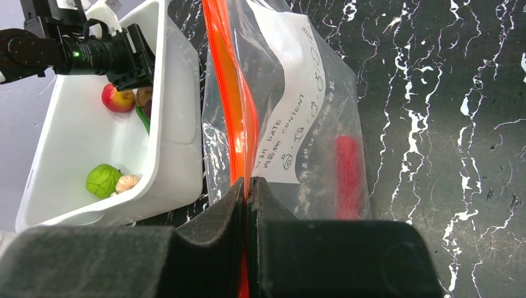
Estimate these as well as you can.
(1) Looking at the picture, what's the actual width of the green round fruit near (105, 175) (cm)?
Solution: 5.9 cm.
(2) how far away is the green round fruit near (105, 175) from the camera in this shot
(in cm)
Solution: 53.4 cm.
